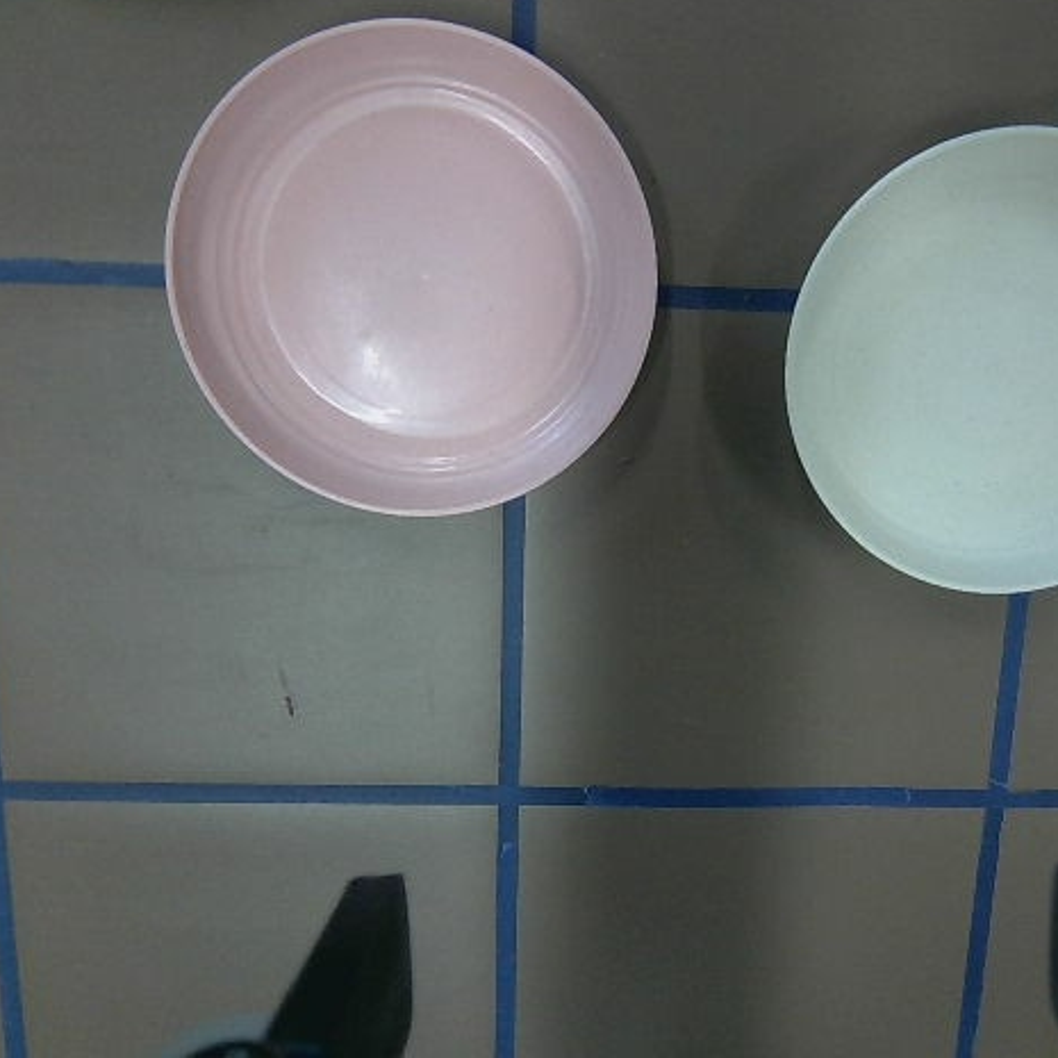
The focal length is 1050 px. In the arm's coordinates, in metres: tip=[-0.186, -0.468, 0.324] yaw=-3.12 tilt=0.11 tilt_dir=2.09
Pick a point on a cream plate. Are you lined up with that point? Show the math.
Cream plate: at (1015, 358)
Spot straight below the gripper: (629, 493)
Offset right in the image ≈ 0.176 m
Offset up in the image ≈ 0.061 m
Image right, in the arm's axes = (cos(yaw), sin(yaw)) = (cos(-3.12), sin(-3.12)) = (-1.000, -0.022)
Image up, in the arm's axes = (-sin(yaw), cos(yaw)) = (0.022, -1.000)
Move = offset right × image right + offset up × image up = 0.176 × (-1.000, -0.022) + 0.061 × (0.022, -1.000) = (-0.175, -0.065) m
Target = tip + move = (-0.186, -0.468) + (-0.175, -0.065) = (-0.361, -0.533) m
Distance to move = √((-0.175)² + (-0.065)²) = 0.187 m
Lined up (within 0.02 m)? 0.187 ≥ 0.02, so no
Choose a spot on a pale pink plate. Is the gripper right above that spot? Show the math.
Pale pink plate: at (412, 269)
Spot straight below the gripper: (629, 493)
Offset right in the image ≈ -0.094 m
Offset up in the image ≈ 0.102 m
Image right, in the arm's axes = (cos(yaw), sin(yaw)) = (cos(-3.12), sin(-3.12)) = (-1.000, -0.022)
Image up, in the arm's axes = (-sin(yaw), cos(yaw)) = (0.022, -1.000)
Move = offset right × image right + offset up × image up = -0.094 × (-1.000, -0.022) + 0.102 × (0.022, -1.000) = (0.096, -0.100) m
Target = tip + move = (-0.186, -0.468) + (0.096, -0.100) = (-0.090, -0.568) m
Distance to move = √(0.096² + (-0.100)²) = 0.139 m
Lined up (within 0.02 m)? 0.139 ≥ 0.02, so no
